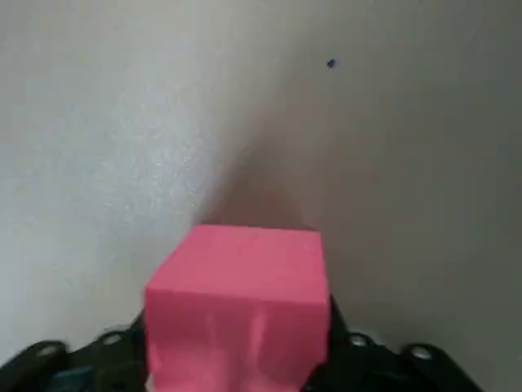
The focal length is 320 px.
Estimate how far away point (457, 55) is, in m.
0.125
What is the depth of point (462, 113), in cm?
13.1
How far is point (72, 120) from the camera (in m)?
0.152
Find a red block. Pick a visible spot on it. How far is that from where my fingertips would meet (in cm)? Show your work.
Where the fingertips would meet: pixel (245, 303), depth ≈ 15.6 cm
Red block: pixel (238, 310), depth ≈ 10.0 cm
Ahead = object depth − fingertip depth = 10.0 − 15.6 = -5.6 cm
Right of the fingertips ≈ 0.1 cm
Down from the fingertips ≈ -1.6 cm
Distance = √(ahead² + right² + down²) = √((-5.6)² + 0.1² + (-1.6)²) = 5.8 cm
